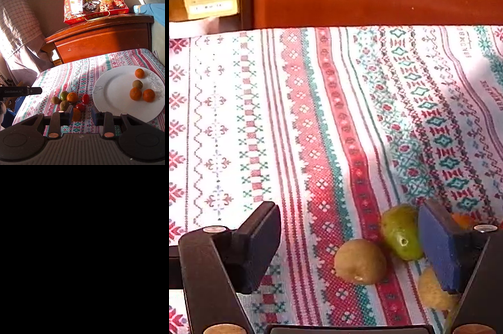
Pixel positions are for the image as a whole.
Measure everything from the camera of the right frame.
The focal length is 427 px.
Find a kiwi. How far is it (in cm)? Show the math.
Location: (361, 262)
Edges: (333, 262), (389, 262)
Size in pixels = 389 - 333 = 56 px
Physical size ≈ 3.0 cm
Distance = focal length × physical size / size in pixels = 427 × 3.0 / 56 = 22.9 cm
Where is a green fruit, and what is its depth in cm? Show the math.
Location: (402, 232)
Edges: (396, 205), (404, 261)
Size in pixels = √((404 - 396)² + (261 - 205)²) = 57 px
Physical size ≈ 3.4 cm
Distance = focal length × physical size / size in pixels = 427 × 3.4 / 57 = 25.5 cm
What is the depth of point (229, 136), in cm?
29.5
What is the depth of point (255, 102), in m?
0.321
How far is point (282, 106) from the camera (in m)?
0.323
